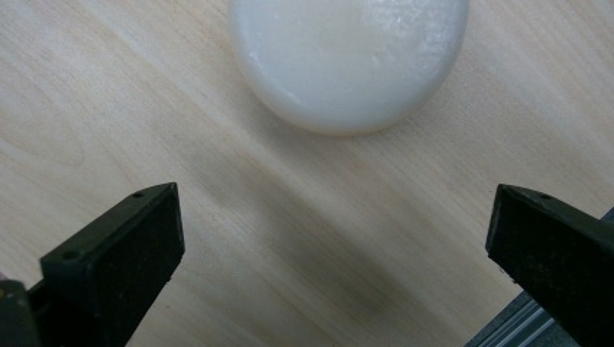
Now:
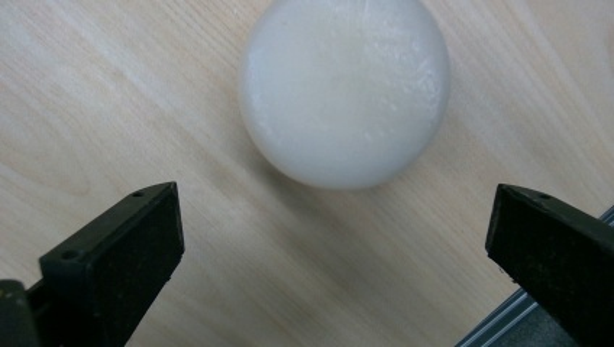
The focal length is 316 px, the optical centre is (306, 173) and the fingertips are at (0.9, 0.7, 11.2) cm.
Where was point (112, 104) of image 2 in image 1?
[104, 67]
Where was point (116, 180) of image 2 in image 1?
[111, 147]
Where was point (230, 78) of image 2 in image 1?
[226, 31]
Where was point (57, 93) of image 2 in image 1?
[47, 57]
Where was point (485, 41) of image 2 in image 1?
out of view
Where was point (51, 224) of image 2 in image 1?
[46, 198]
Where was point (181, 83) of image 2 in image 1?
[174, 38]
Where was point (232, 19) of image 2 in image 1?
out of view
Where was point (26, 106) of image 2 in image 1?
[17, 73]
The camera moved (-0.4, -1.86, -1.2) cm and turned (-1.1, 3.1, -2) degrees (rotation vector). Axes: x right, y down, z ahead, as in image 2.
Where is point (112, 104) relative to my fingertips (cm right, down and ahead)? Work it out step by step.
In image 1: (104, 67)
Lens distortion: small
Corrected for the turn = (104, 67) rotated by (1.1, -3.1, 2) degrees = (82, 48)
Shift in y = 48 - 104 = -56 px
Pixels from centre = 48 - 173 = -125 px
Depth = (focal length · move down - pixels from centre · move ahead) / shift = (316 · (-1.86) - (-125) · (-1.2)) / (-56) = (-587.76 - 150) / (-56) = -737.76 / (-56) = 13.2 cm
Right of the camera = (x - centre x) · depth / focal length = (112 - 306) · 13.2 / 316 = -8.1 cm
Down from the camera = (y - centre y) · depth / focal length = (104 - 173) · 13.2 / 316 = -2.9 cm
From the fingertips = (right, down, depth) - fingertips = (-8.1, -2.9, 13.2) - (0.9, 0.7, 11.2) = (-9.0, -3.6, 2.0) cm
Between the fingers? no
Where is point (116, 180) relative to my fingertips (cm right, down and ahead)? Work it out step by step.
In image 1: (111, 147)
Lens distortion: small
Corrected for the turn = (111, 147) rotated by (1.1, -3.1, 2) degrees = (87, 132)
Shift in y = 132 - 180 = -48 px
Pixels from centre = 132 - 173 = -41 px
Depth = (focal length · move down - pixels from centre · move ahead) / shift = (316 · (-1.86) - (-41) · (-1.2)) / (-48) = (-587.76 - 49.2) / (-48) = -636.96 / (-48) = 13.3 cm
Right of the camera = (x - centre x) · depth / focal length = (116 - 306) · 13.3 / 316 = -8.0 cm
Down from the camera = (y - centre y) · depth / focal length = (180 - 173) · 13.3 / 316 = 0.3 cm
From the fingertips = (right, down, depth) - fingertips = (-8.0, 0.3, 13.3) - (0.9, 0.7, 11.2) = (-8.9, -0.4, 2.1) cm
Between the fingers? no
